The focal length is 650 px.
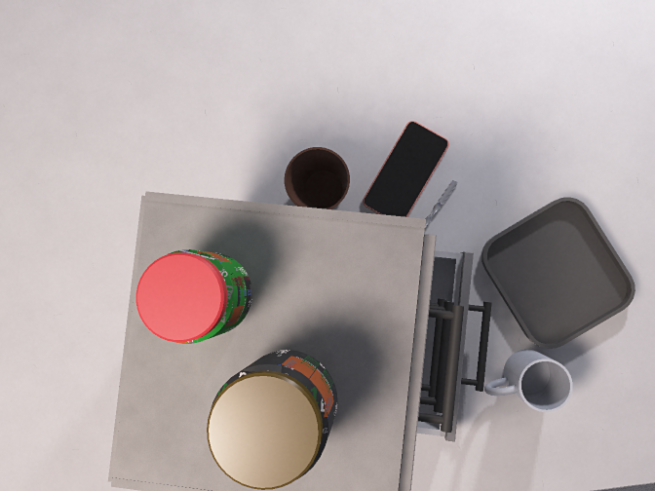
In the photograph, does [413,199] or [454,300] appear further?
[413,199]

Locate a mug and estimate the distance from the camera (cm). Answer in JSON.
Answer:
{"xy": [536, 382], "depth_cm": 90.2}

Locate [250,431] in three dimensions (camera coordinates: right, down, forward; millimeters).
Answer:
(-54, 132, 461)

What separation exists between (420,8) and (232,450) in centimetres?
72.1

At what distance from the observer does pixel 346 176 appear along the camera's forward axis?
2.817 feet

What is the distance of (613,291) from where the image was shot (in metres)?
0.899

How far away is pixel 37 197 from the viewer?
983 millimetres

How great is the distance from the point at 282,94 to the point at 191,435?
1.787ft

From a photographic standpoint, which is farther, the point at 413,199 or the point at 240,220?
the point at 413,199

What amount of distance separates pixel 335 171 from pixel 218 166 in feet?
0.580

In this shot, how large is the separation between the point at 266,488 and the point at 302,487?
4.93 inches

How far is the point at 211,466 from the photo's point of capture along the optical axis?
582mm

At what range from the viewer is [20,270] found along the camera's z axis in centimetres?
98.0

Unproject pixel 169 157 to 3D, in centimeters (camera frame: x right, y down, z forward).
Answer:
(-23.6, -13.2, 96.8)

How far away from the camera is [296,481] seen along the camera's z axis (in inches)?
22.64

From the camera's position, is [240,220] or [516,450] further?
[516,450]

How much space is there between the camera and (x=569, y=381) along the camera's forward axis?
0.801 metres

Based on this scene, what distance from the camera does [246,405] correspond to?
1.516 feet

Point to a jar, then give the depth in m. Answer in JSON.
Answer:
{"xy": [272, 420], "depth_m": 0.460}
